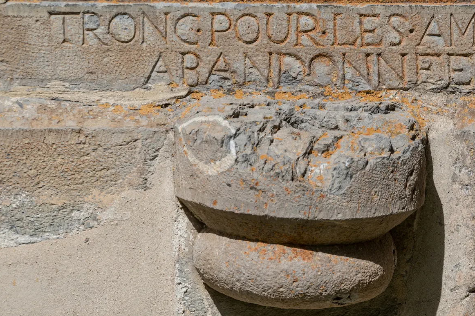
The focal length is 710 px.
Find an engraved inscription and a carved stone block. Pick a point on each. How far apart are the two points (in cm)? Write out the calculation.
Engraved inscription: at (306, 45), depth ≈ 121.6 cm
Carved stone block: at (301, 168), depth ≈ 103.6 cm
Offset across the image ≈ 20.5 cm
Depth offset = 121.6 − 103.6 = 18.0 cm
Distance = √(offset across the image² + depth offset²) = √(20.5² + 18.0²) = 27.3 cm
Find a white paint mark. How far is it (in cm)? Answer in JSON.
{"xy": [216, 163], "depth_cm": 105.8}
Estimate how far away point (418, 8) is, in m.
1.220
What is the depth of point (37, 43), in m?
1.181
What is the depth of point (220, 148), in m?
1.056
